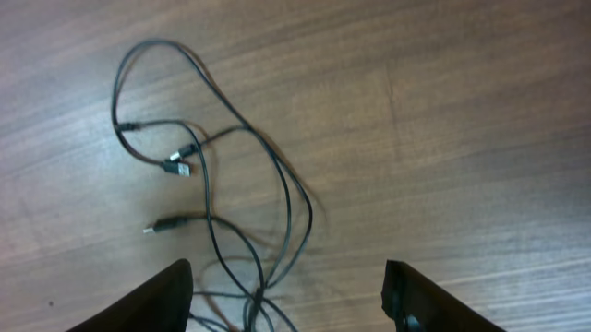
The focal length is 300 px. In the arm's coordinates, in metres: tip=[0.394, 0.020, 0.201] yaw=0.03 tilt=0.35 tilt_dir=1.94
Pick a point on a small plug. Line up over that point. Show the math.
Small plug: at (179, 169)
Where the gripper would land: (318, 178)
Gap right in the image ≈ -0.151 m
Gap up in the image ≈ 0.007 m
Image right, in the arm's axes = (cos(yaw), sin(yaw)) = (cos(0.03), sin(0.03)) = (1.000, 0.030)
Image up, in the arm's axes = (-sin(yaw), cos(yaw)) = (-0.030, 1.000)
Move = gap right × image right + gap up × image up = -0.151 × (1.000, 0.030) + 0.007 × (-0.030, 1.000) = (-0.151, 0.002) m
Goal = tip + move = (0.394, 0.020) + (-0.151, 0.002) = (0.243, 0.022) m
Distance to move = √((-0.151)² + 0.002²) = 0.151 m
Already lined up (within 0.02 m)? 0.151 ≥ 0.02, so no
